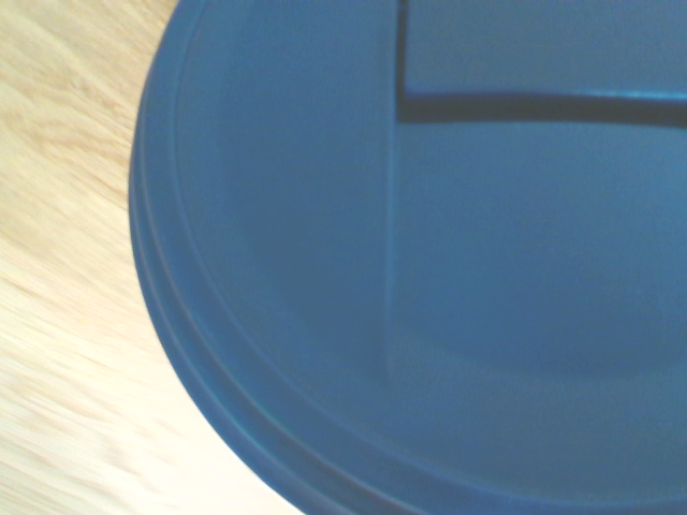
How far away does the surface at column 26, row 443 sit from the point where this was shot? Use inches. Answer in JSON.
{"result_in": 16.1}
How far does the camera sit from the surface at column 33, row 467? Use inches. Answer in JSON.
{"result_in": 16.2}
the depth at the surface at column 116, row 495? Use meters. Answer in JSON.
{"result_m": 0.432}
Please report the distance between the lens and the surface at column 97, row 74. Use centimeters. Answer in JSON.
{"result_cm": 38.3}
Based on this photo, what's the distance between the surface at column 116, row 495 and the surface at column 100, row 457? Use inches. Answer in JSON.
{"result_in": 1.1}
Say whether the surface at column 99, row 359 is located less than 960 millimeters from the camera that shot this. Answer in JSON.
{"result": true}
